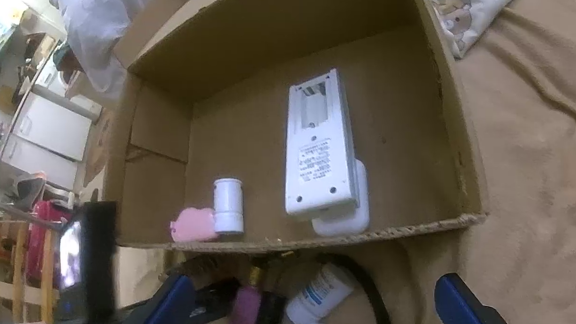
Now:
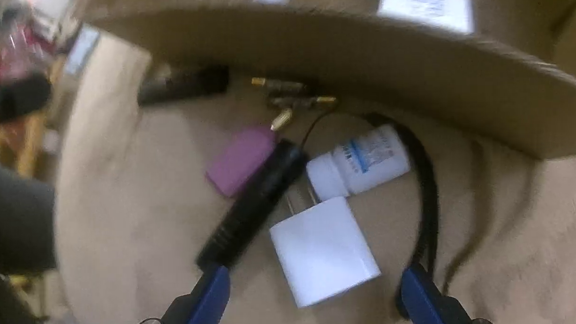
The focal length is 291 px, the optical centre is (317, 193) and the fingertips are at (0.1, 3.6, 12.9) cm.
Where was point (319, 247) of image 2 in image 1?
out of view
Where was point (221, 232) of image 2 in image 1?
out of view
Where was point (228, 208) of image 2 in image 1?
out of view
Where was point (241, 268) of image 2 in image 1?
out of view
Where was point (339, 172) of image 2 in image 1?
[305, 308]
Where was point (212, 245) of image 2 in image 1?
out of view
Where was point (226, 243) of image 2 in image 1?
out of view
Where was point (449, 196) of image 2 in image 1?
[393, 293]
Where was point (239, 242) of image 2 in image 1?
out of view
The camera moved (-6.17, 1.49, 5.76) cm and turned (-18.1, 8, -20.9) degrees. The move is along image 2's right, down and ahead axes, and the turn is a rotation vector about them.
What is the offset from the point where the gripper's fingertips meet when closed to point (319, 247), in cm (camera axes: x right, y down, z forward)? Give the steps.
Same point in image 1: out of view, so can't triangulate
Depth ≈ 12.9 cm
Right of the camera = (x - centre x) · depth / focal length = (319 - 317) · 12.9 / 291 = 0.1 cm
Down from the camera = (y - centre y) · depth / focal length = (247 - 193) · 12.9 / 291 = 2.4 cm
From the fingertips = (right, down, depth) - fingertips = (0.1, 2.4, 12.9) - (0.1, 3.6, 12.9) = (0.0, -1.2, 0.0) cm
Between the fingers? maybe
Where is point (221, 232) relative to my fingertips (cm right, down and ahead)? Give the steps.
Same point in image 1: out of view, so can't triangulate
Depth ≈ 15.1 cm
Right of the camera ≈ -5.2 cm
Down from the camera ≈ 2.1 cm
From the fingertips = (right, down, depth) - fingertips = (-5.2, 2.1, 15.1) - (0.1, 3.6, 12.9) = (-5.3, -1.5, 2.2) cm
Between the fingers? no
